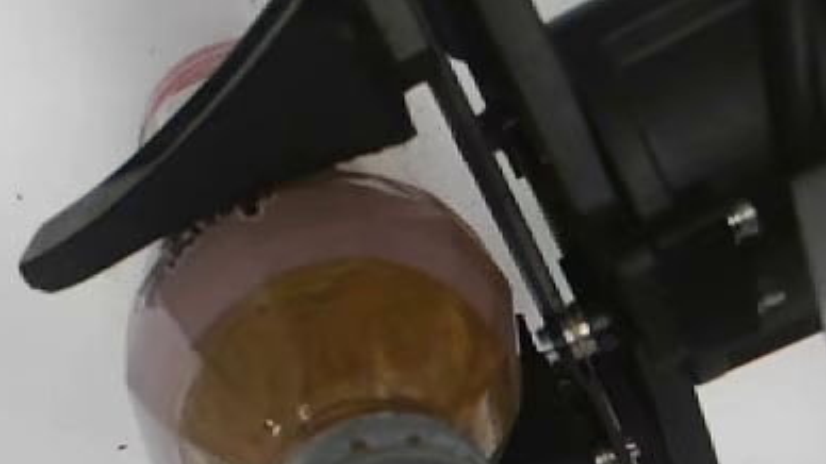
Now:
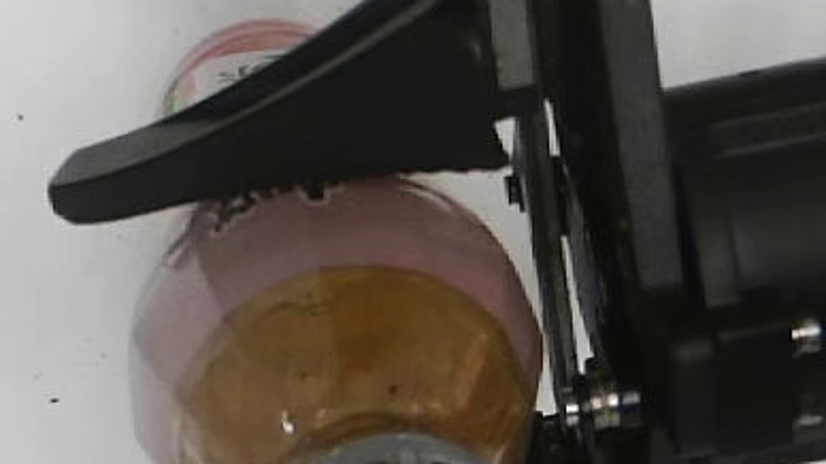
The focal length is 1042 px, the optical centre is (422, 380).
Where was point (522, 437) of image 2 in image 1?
[511, 384]
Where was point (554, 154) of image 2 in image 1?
[480, 108]
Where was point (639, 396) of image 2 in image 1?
[610, 319]
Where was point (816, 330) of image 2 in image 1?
[751, 212]
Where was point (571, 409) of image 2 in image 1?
[547, 348]
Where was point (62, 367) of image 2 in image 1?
[120, 416]
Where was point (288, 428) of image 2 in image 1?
[274, 432]
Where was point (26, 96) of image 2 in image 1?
[17, 175]
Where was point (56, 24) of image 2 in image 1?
[26, 101]
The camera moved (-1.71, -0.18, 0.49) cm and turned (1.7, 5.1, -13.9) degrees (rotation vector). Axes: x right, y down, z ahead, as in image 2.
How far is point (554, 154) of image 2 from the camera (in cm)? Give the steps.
Same point in image 1: (480, 108)
Lens distortion: small
Without the rotation = (480, 108) rotated by (-1.7, -5.1, 13.9) degrees = (447, 152)
Shift in x = 447 - 554 = -107 px
Pixels from centre = 447 - 422 = 25 px
Depth = (focal length * move right - pixels from centre * move ahead) / shift = (1042 * (-1.71) - 25 * 0.49) / (-107) = (-1781.82 - 12.25) / (-107) = -1794.07 / (-107) = 16.8 cm
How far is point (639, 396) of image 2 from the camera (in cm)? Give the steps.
Same point in image 1: (610, 319)
Lens distortion: small
Without the rotation = (610, 319) rotated by (-1.7, -5.1, 13.9) degrees = (522, 385)
Shift in x = 522 - 639 = -117 px
Pixels from centre = 522 - 422 = 100 px
Depth = (focal length * move right - pixels from centre * move ahead) / shift = (1042 * (-1.71) - 100 * 0.49) / (-117) = (-1781.82 - 49) / (-117) = -1830.82 / (-117) = 15.6 cm
